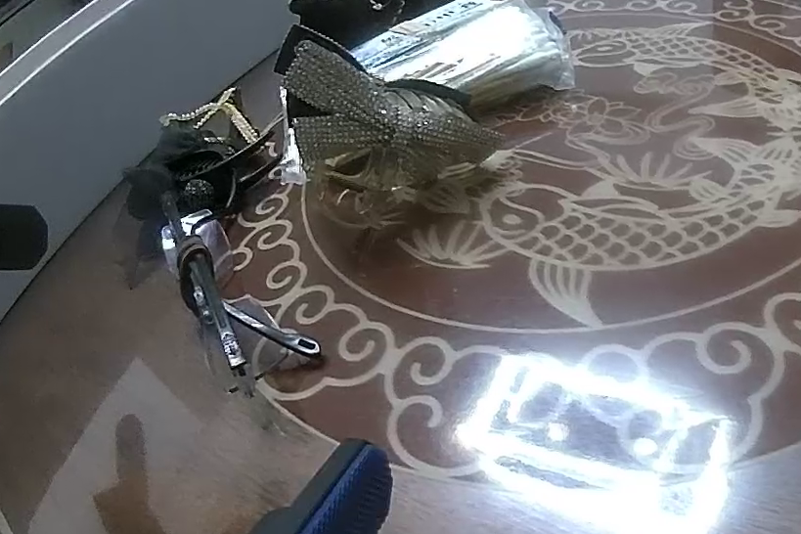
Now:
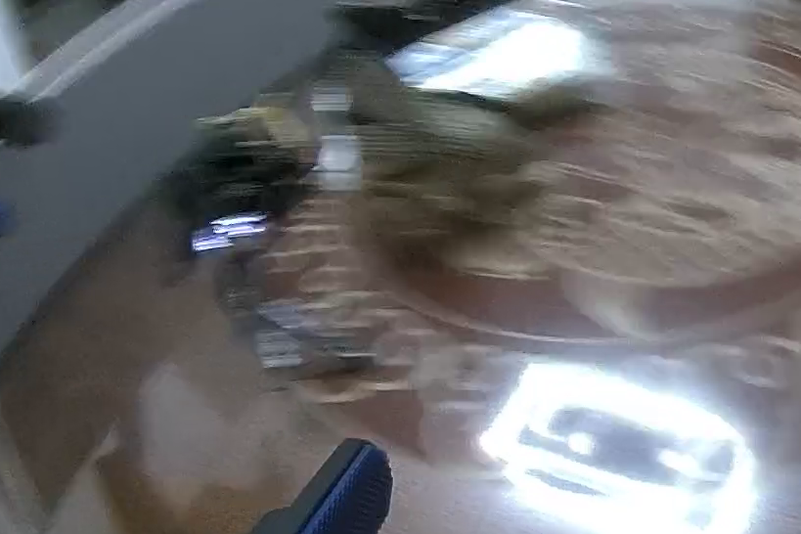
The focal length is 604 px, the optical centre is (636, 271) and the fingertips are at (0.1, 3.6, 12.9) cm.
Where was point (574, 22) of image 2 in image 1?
[536, 8]
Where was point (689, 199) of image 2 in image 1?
[651, 184]
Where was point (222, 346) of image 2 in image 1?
[187, 346]
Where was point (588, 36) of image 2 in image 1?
[549, 21]
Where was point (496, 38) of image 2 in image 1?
[458, 26]
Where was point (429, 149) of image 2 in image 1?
[392, 139]
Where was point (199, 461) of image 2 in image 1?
[171, 461]
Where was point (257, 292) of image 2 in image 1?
[222, 289]
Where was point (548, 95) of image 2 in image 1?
[509, 82]
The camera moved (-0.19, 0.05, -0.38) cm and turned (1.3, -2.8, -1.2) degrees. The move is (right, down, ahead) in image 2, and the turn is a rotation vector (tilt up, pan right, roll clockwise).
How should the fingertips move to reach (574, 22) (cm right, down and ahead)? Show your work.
In image 1: (536, 8)
Lens distortion: too large to triangulate
Depth by eye ≈ 30.2 cm
Right of the camera ≈ -3.3 cm
Down from the camera ≈ -13.3 cm
From the fingertips = (right, down, depth) - fingertips = (-3.3, -13.3, 30.2) - (0.1, 3.6, 12.9) = (-3.4, -16.9, 17.3) cm
Between the fingers? no
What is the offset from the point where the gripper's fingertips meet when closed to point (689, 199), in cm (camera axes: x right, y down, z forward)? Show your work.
In image 1: (651, 184)
Lens distortion: small
With the camera's turn undone = (651, 184) rotated by (-1.3, 2.8, 1.2) degrees = (682, 198)
Parallax in x = 682 - 689 = -7 px, too small to triangulate
Depth by eye ≈ 23.4 cm
Right of the camera = (x - centre x) · depth / focal length = (689 - 636) · 23.4 / 604 = 2.1 cm
Down from the camera = (y - centre y) · depth / focal length = (199 - 271) · 23.4 / 604 = -2.8 cm
From the fingertips = (right, down, depth) - fingertips = (2.1, -2.8, 23.4) - (0.1, 3.6, 12.9) = (2.0, -6.4, 10.5) cm
Between the fingers? no
